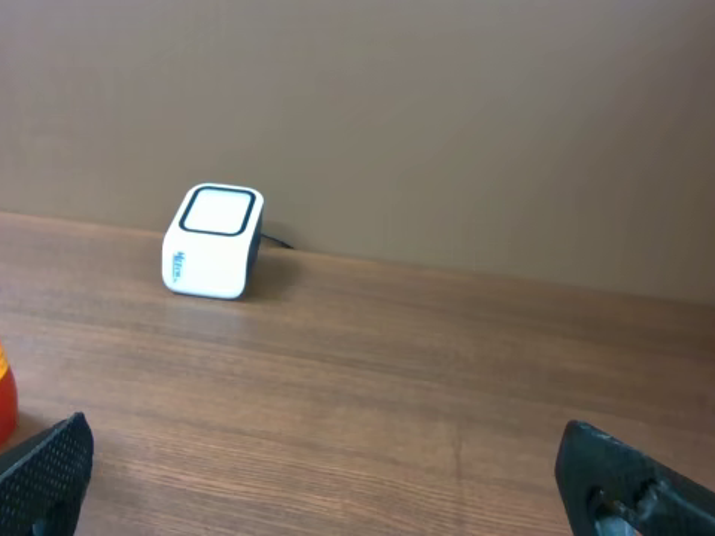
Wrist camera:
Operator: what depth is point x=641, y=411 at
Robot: 0.422 m
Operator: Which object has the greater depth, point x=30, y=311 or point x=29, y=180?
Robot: point x=29, y=180
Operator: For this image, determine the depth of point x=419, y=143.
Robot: 0.575 m
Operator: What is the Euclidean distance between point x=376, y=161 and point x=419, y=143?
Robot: 0.055 m
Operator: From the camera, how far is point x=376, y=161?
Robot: 0.586 m
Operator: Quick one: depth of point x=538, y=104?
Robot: 0.550 m
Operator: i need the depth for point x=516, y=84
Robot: 0.542 m
